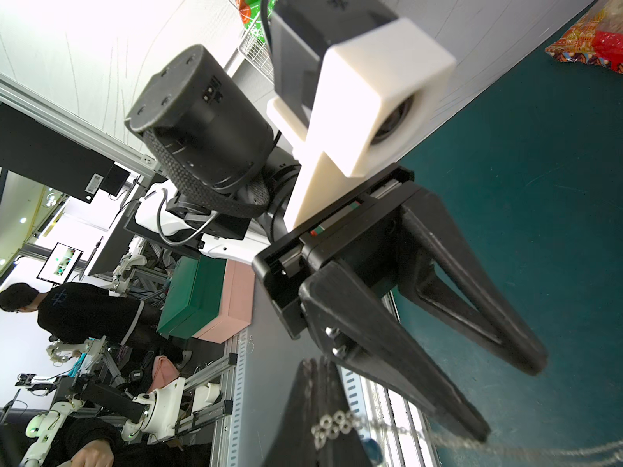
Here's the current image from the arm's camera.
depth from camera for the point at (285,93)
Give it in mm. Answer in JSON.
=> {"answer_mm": 86}
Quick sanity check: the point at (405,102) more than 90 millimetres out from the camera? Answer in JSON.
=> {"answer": false}
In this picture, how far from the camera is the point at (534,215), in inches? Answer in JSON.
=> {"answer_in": 15.0}
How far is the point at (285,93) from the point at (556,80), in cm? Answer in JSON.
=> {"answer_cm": 59.1}
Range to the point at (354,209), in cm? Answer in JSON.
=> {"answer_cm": 12.2}
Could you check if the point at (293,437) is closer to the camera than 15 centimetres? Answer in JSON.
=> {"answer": true}
